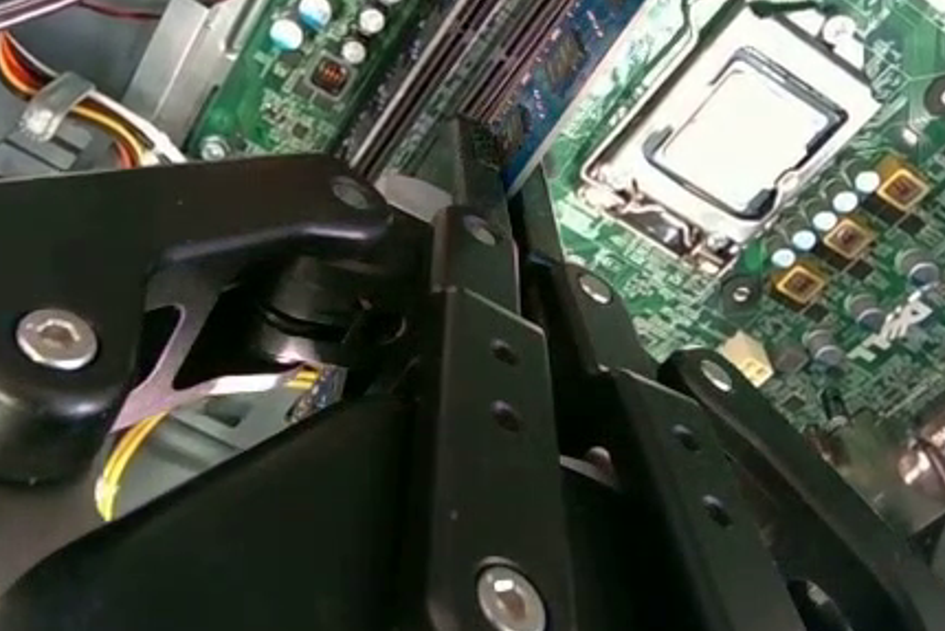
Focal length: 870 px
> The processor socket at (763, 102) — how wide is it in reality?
about 7.0 cm
